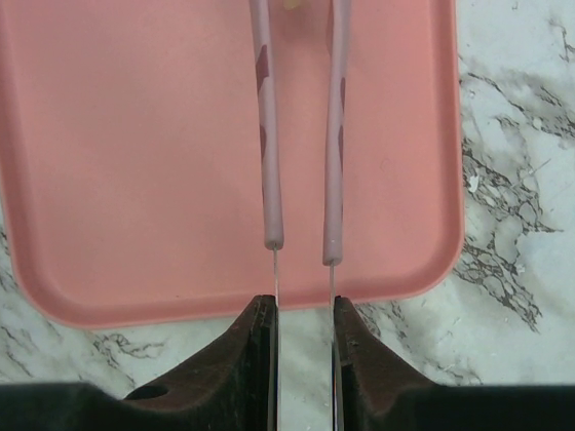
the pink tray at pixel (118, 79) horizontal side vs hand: left
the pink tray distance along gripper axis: 11.9 cm
